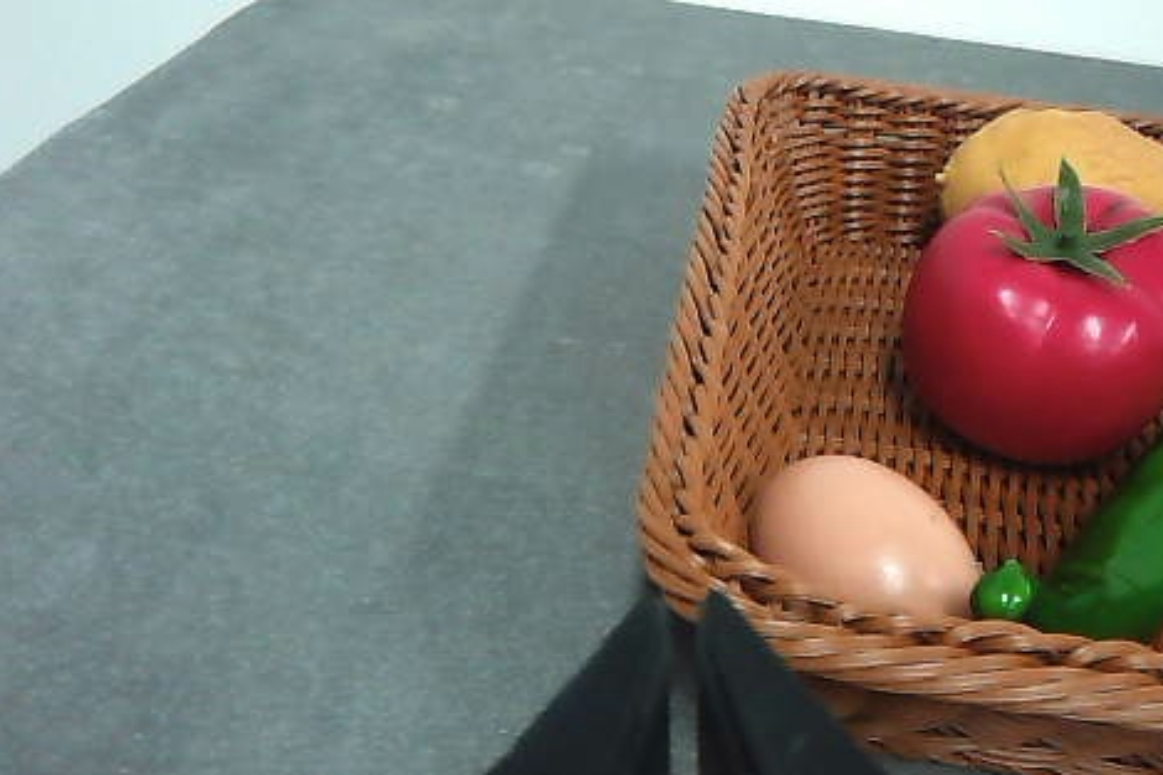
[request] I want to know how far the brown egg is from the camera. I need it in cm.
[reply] 24.7 centimetres
